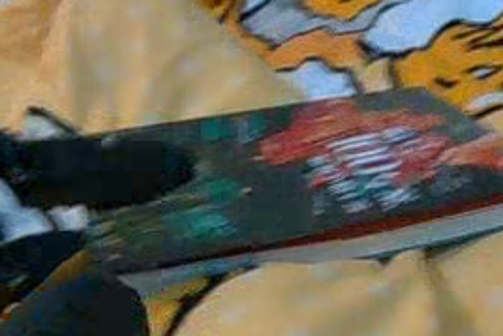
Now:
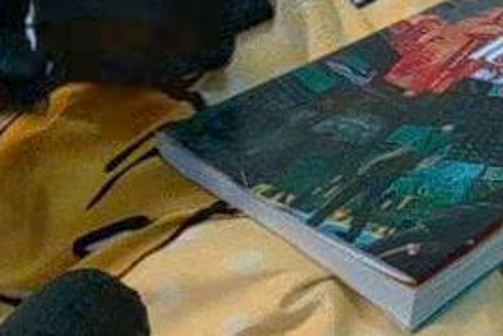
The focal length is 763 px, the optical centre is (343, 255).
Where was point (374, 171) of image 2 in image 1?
moved
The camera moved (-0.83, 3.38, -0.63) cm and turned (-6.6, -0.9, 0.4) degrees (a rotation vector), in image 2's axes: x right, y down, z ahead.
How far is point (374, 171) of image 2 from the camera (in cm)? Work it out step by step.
In image 1: it moved, so can't triangulate
Estimated depth: about 26.2 cm
